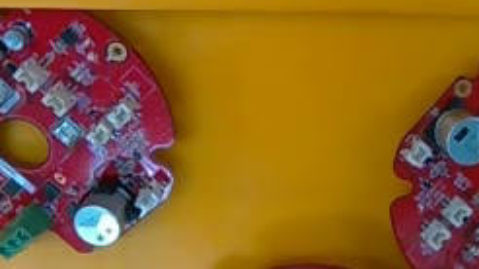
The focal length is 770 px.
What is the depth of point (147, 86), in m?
0.24
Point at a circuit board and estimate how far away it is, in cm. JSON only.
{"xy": [464, 223], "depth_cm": 27.0}
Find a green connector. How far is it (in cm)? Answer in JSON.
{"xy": [32, 223], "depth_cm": 25.9}
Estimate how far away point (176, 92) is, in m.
0.26
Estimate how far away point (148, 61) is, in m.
0.25
